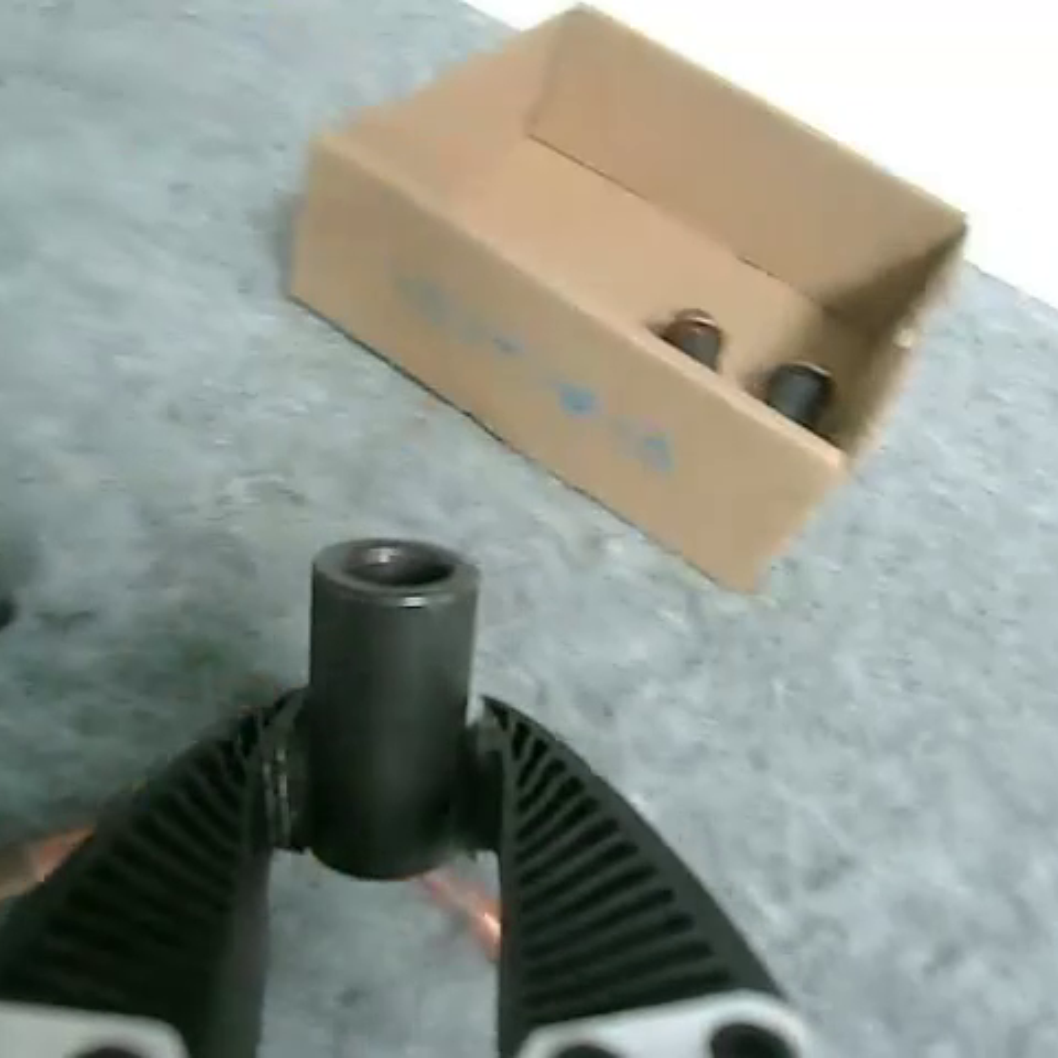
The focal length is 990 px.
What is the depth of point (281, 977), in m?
0.175
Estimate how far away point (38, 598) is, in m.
0.209
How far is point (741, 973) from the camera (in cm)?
8.2
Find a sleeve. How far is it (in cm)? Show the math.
Pixel: (393, 702)
Opposite edges: (308, 703), (469, 715)
Size in pixels = sqrt((469 - 308)**2 + (715 - 703)**2) = 161 px
Physical size ~ 1.8 cm
Depth = focal length * physical size / size in pixels = 990 * 1.8 / 161 = 11.1 cm
